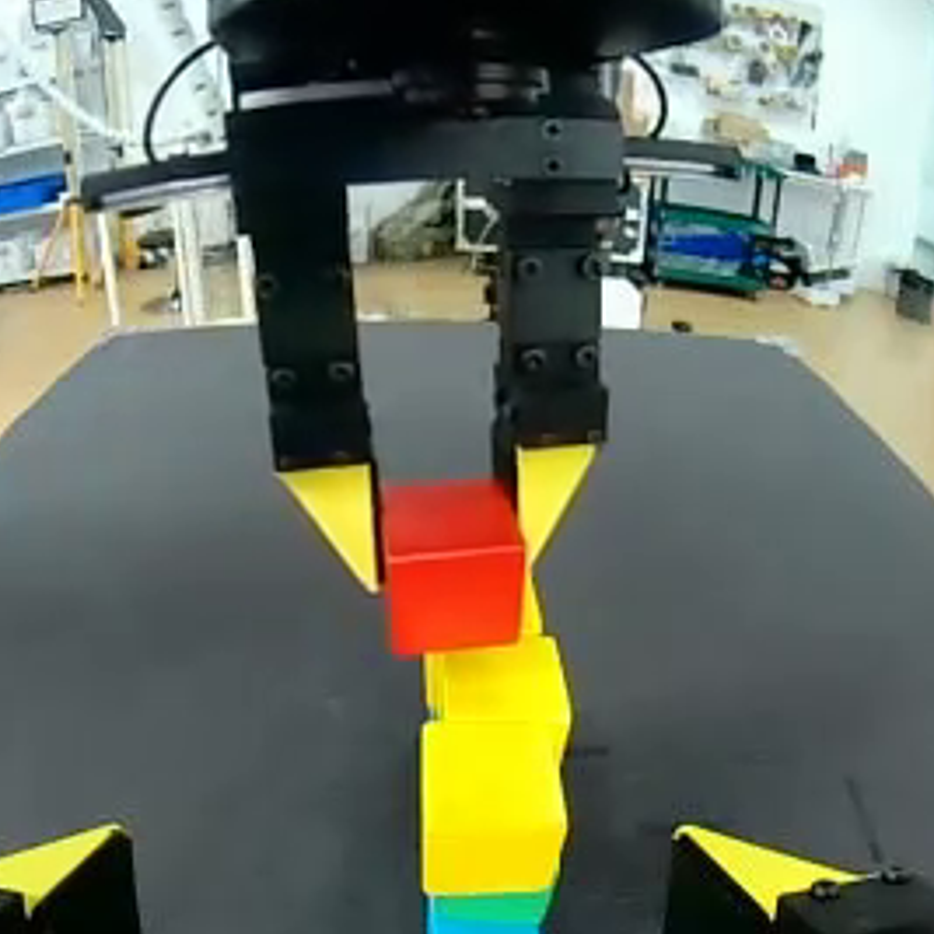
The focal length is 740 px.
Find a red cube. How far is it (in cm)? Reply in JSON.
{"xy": [456, 561], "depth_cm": 16.3}
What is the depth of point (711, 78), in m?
3.361
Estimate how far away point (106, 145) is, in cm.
349.4
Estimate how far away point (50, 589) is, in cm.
34.6
